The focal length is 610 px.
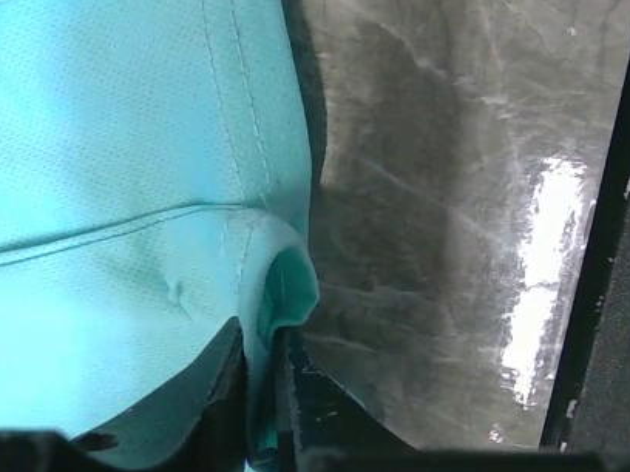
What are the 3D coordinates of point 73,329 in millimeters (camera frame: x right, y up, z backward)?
(-65, -25, -158)

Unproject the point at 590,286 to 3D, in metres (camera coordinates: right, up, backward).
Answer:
(0.060, -0.011, -0.134)

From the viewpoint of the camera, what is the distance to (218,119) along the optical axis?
0.445ft

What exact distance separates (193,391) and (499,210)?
0.254 feet

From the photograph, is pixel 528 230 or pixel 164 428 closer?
pixel 164 428

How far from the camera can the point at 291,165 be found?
0.136 metres

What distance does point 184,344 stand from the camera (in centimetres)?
15.3

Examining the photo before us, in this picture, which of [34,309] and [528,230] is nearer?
[528,230]

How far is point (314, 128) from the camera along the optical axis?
0.452ft

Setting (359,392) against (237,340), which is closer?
(237,340)

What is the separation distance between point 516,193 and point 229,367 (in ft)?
0.234

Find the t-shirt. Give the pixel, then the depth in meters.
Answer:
(28,196), 0.149 meters

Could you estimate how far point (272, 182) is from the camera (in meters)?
0.138

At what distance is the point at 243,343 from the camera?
0.130m

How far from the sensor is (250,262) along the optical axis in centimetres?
13.0

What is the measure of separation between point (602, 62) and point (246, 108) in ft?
0.240

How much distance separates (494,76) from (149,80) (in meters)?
0.075

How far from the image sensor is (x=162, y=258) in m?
0.148
